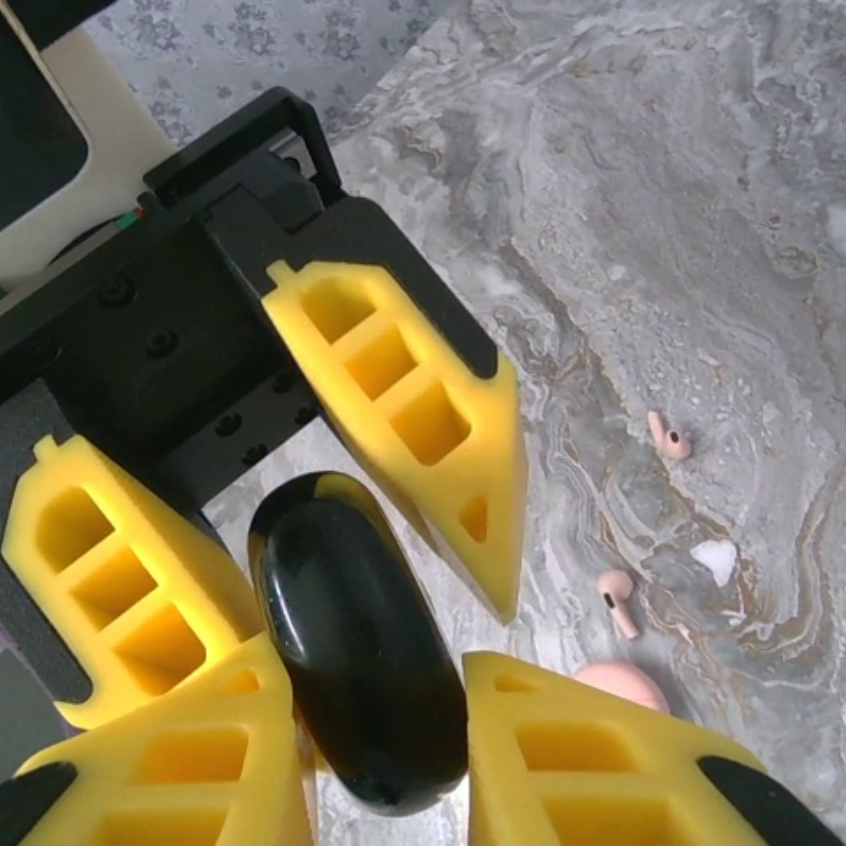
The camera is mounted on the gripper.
Would you agree or disagree that, from the camera's view, the earbud located at [615, 586] is not on the gripper's right?
=> disagree
If the frame stays fixed, which way must the picture move to put the earbud located at [615, 586] in the centre, left or right?
=> left
